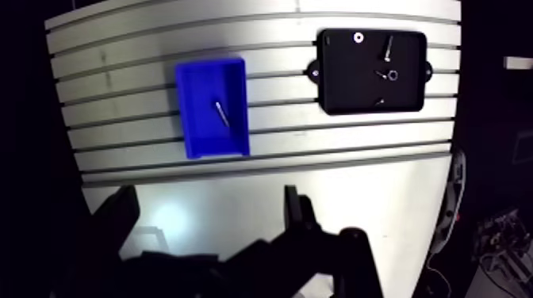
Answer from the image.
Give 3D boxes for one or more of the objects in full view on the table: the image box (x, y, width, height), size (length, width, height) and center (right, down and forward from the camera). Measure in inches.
1. black plastic tray: [315, 29, 116, 86]; [8.5, 5.9, 0.6]; [7.6, -5.4, 19.7] in
2. blue plastic bin: [175, 58, 75, 101]; [6.3, 4.0, 2.8]; [-3.2, -2.6, 19.1] in

